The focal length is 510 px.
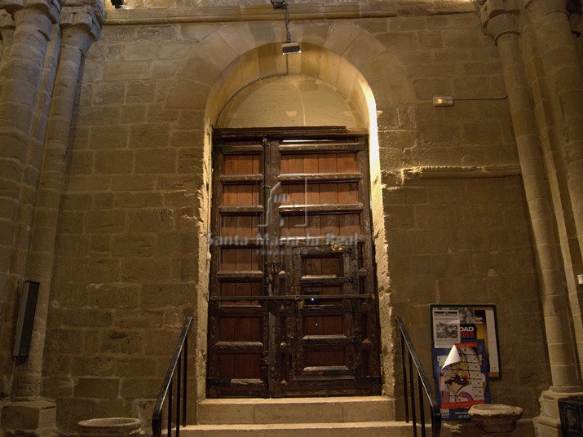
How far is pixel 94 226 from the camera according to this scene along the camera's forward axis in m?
4.62

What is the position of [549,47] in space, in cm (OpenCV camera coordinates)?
(241, -159, 478)

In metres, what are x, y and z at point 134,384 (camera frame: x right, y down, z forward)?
(-1.31, 1.38, 4.21)

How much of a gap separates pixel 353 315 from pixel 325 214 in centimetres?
107

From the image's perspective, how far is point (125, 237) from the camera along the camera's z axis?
458cm

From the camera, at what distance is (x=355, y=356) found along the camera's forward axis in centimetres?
484

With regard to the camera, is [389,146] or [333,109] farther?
[333,109]

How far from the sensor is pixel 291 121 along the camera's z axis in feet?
18.6

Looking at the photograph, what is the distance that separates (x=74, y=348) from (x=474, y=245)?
3.60 m

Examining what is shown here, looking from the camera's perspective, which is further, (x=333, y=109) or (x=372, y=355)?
(x=333, y=109)

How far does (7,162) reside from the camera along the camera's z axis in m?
4.44

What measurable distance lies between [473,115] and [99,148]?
361cm

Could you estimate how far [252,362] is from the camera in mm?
4872

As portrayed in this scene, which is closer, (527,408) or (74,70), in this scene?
(527,408)

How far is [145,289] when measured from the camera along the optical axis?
14.6ft

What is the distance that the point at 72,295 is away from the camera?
4.45m

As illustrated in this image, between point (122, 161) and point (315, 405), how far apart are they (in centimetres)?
284

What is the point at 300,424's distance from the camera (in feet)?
13.5

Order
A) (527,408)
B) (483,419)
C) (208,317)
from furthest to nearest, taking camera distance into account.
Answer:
(208,317) → (527,408) → (483,419)

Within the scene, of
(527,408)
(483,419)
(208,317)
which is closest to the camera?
(483,419)

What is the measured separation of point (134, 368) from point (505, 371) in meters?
3.10

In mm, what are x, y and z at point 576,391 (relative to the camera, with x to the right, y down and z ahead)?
(2230, 1358, 4024)

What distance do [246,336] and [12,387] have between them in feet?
6.66
